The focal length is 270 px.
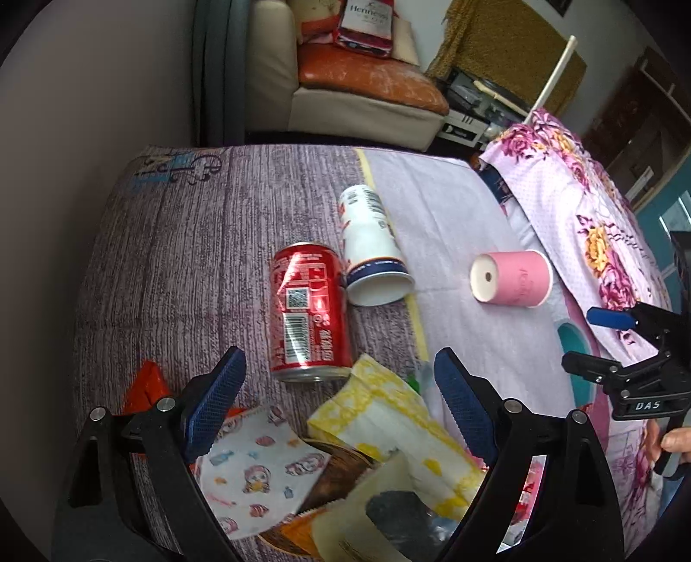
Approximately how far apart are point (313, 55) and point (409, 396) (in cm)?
113.9

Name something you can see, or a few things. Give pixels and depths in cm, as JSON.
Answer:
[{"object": "cartoon-print wrapper", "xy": [255, 467], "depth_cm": 12.7}, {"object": "yellow-and-white wrapper", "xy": [389, 415], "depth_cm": 15.2}, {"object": "sofa", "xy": [359, 95], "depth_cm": 79.4}, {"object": "white paper cup", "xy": [372, 255], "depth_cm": 20.4}, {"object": "red soda can", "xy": [308, 318], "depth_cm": 17.0}]

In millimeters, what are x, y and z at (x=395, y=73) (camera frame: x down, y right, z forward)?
(-861, 240, 834)

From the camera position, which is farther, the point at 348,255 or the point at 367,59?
the point at 367,59

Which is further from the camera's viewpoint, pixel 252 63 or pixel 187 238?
pixel 252 63

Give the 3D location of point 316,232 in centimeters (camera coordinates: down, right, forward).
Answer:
(-5.0, -2.2, 26.5)

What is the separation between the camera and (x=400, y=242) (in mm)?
283

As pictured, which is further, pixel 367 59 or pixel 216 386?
pixel 367 59

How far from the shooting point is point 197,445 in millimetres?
62

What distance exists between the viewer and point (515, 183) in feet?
1.906

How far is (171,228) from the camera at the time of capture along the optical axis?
0.229 meters

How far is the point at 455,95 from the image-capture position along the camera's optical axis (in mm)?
1265

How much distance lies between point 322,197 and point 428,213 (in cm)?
13.7

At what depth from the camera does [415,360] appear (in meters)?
0.226

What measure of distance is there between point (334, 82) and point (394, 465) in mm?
1009

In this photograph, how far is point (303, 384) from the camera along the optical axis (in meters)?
0.196

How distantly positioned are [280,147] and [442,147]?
1301 mm

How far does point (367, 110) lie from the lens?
2.799ft
